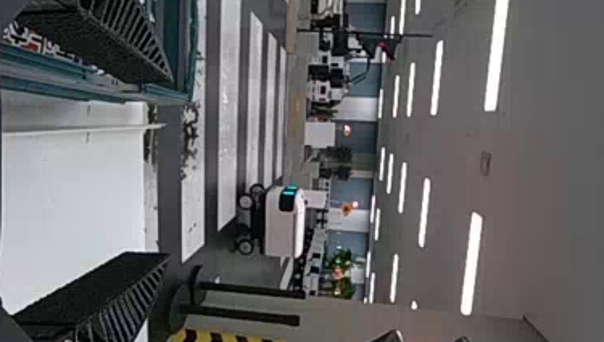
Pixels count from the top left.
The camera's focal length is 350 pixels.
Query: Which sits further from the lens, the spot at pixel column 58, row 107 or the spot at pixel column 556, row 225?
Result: The spot at pixel column 556, row 225.
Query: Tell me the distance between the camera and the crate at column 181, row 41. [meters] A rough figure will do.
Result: 0.4 m.
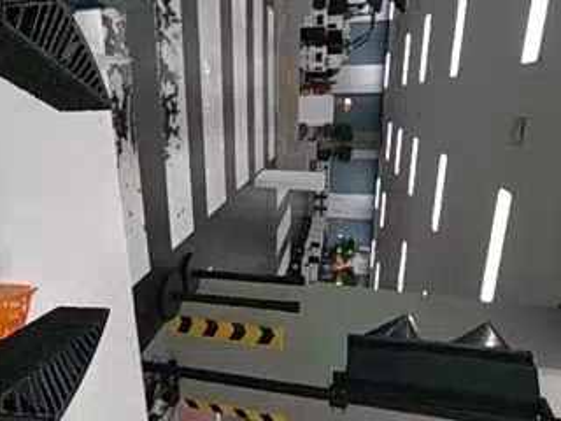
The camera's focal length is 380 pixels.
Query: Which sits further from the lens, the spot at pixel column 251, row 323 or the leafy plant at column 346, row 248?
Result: The leafy plant at column 346, row 248.
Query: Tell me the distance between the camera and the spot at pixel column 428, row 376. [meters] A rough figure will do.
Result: 1.6 m.
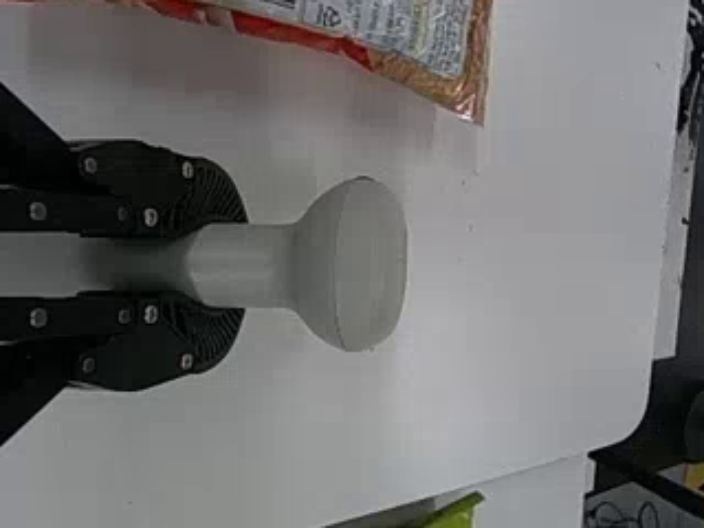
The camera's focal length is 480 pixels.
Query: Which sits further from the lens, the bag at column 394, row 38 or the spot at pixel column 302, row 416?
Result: The spot at pixel column 302, row 416.
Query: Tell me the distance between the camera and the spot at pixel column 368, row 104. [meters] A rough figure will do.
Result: 0.3 m.
